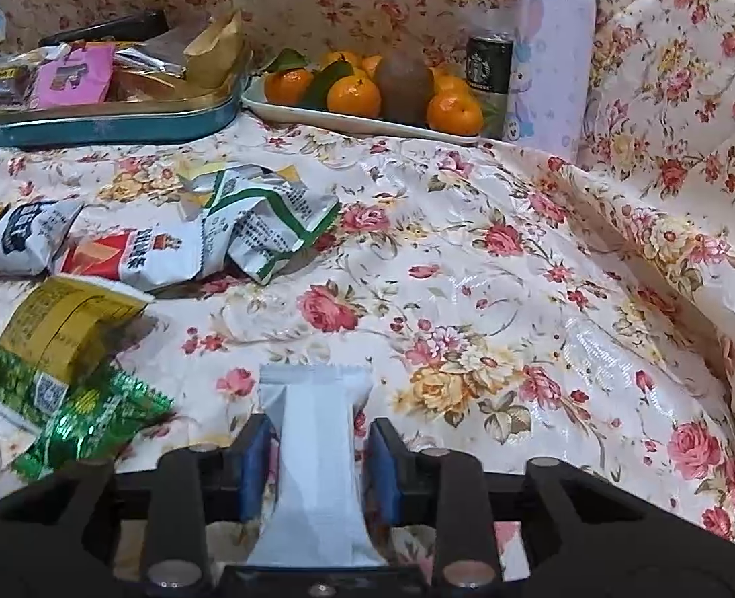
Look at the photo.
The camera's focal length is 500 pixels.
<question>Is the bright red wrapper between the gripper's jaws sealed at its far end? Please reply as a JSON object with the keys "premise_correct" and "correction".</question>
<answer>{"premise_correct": false, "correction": "The wrapper between the gripper's jaws is white, not bright red."}</answer>
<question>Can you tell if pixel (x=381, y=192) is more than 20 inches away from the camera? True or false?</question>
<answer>False</answer>
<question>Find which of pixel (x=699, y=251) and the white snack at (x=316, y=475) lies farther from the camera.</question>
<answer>Pixel (x=699, y=251) is further away.</answer>
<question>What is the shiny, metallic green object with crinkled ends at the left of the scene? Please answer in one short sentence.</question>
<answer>It is a small snack or sweet in a shiny green wrapper.</answer>
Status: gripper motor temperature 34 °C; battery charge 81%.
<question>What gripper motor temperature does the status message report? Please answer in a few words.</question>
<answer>34 °C</answer>
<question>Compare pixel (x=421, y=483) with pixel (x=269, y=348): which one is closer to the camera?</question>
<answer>Pixel (x=421, y=483) is closer to the camera.</answer>
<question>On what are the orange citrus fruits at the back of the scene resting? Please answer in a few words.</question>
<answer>On a white tray</answer>
